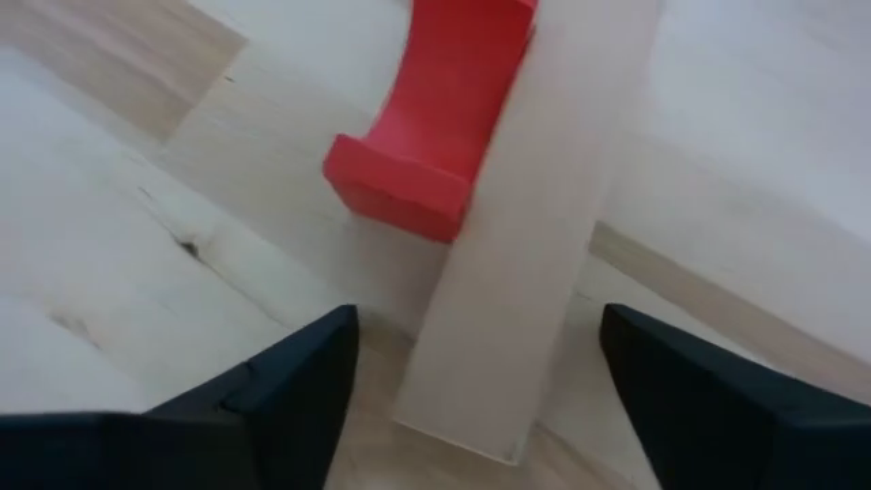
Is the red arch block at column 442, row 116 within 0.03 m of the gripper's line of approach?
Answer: no
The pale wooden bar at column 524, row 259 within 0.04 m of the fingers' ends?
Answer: yes
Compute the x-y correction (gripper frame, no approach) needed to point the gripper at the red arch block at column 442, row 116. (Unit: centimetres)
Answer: Left 1 cm, then up 5 cm.
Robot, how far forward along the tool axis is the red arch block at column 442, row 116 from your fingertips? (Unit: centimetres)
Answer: About 1 cm.
